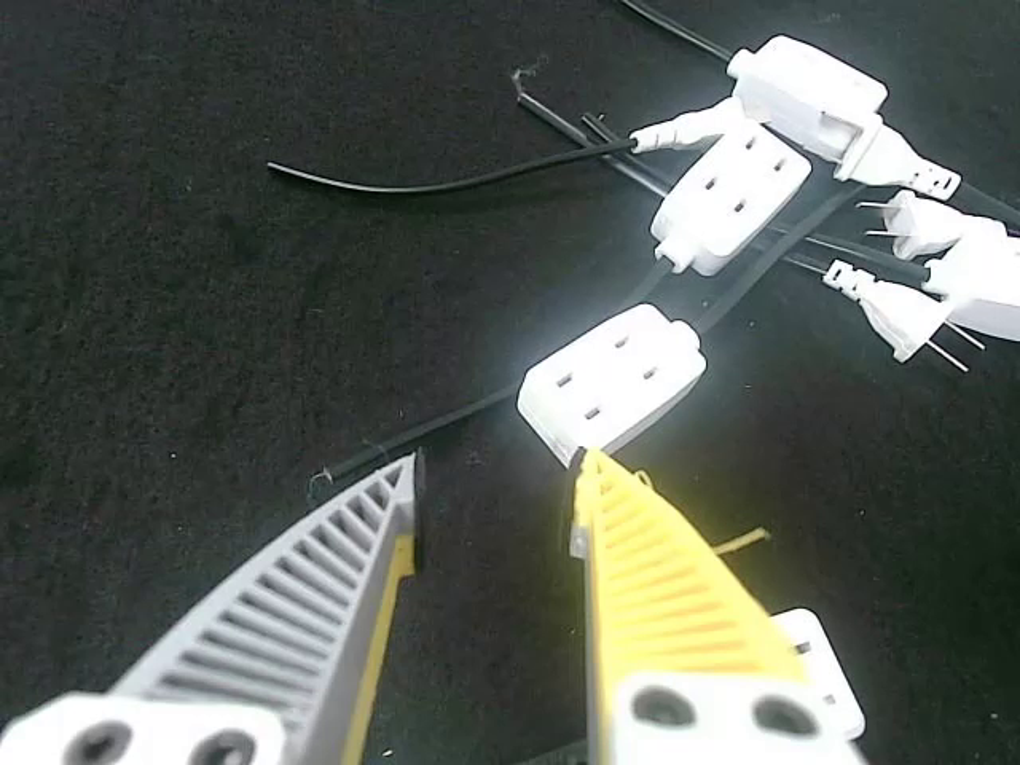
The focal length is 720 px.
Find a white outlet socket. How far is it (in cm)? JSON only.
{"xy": [614, 378], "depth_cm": 19.9}
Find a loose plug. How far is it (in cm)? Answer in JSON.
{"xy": [893, 309], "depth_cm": 23.5}
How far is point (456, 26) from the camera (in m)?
0.294
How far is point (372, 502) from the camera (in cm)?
11.1
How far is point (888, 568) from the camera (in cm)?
20.0
